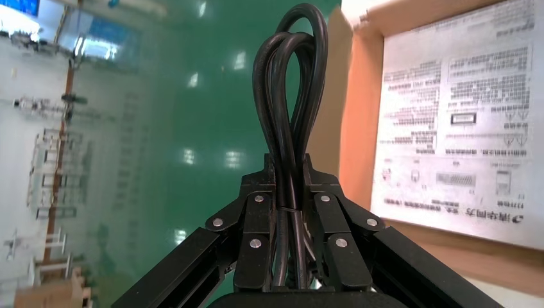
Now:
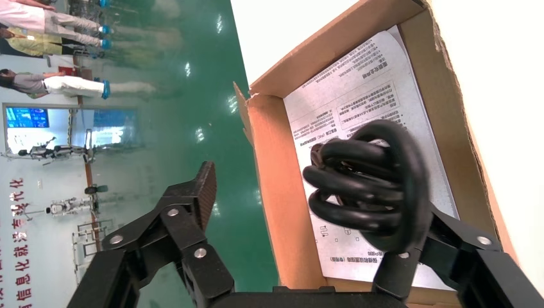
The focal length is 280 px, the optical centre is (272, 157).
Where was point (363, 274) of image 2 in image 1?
[398, 210]
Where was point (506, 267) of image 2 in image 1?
on the gripper
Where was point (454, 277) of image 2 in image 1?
on the gripper
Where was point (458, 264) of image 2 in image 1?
on the gripper
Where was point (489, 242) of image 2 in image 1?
on the gripper
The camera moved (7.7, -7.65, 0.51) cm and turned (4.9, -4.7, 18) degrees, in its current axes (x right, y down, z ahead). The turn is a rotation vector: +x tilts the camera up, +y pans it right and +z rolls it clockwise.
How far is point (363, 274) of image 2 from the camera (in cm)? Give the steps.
Match in image 1: (398, 210)
Lens distortion: small
Without the rotation = (398, 210) rotated by (-4.9, 4.7, -18) degrees = (443, 190)
Disparity in y = 190 - 274 = -84 px
Pixels from centre = 190 - 157 = 33 px
Depth = (focal length * move down - pixels from centre * move ahead) / disparity = (280 * (-7.65) - 33 * 0.51) / (-84) = (-2142 - 16.83) / (-84) = -2158.83 / (-84) = 25.7 cm
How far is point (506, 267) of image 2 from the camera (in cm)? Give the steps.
Match in image 1: it moves with the camera, so can't triangulate
Depth: about 8.5 cm
